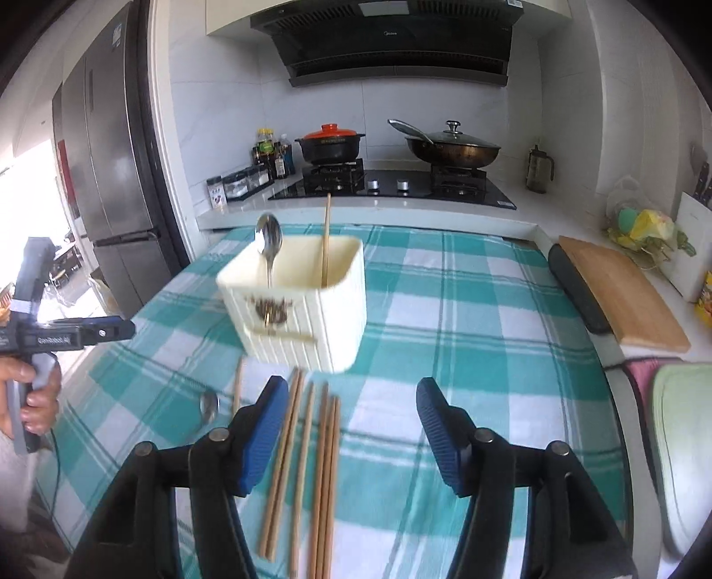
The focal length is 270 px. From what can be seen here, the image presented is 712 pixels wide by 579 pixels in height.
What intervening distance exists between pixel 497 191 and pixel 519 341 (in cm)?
65.4

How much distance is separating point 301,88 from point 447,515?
141.9 cm

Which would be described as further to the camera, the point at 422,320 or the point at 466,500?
the point at 422,320

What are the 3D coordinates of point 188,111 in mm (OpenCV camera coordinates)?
(-540, -653, 611)

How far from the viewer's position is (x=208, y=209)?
836 millimetres

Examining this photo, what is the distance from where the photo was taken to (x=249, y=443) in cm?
7.3

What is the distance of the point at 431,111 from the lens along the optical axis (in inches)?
34.68

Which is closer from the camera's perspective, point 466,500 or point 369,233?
point 466,500

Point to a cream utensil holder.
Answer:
(303, 303)

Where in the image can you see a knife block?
(694, 241)

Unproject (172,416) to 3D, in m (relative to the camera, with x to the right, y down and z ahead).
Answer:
(-0.234, 0.142, 0.283)

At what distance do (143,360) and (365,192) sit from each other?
70.1 cm

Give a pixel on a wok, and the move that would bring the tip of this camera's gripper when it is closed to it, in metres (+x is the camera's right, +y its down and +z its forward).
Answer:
[452,149], offset (0.288, -0.487, 0.518)

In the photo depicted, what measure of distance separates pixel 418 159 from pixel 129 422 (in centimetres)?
126.0

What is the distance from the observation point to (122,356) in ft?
1.213

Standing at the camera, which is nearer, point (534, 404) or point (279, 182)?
point (534, 404)

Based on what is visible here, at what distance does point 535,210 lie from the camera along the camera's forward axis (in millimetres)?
625

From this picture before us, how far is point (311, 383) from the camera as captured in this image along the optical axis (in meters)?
0.324

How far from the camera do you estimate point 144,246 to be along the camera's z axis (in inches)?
34.08

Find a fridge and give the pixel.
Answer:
(111, 178)

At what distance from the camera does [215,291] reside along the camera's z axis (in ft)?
1.673

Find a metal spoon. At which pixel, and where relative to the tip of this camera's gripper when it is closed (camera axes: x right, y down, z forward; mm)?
(268, 241), offset (-116, -130, 234)

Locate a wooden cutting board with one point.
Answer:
(623,294)
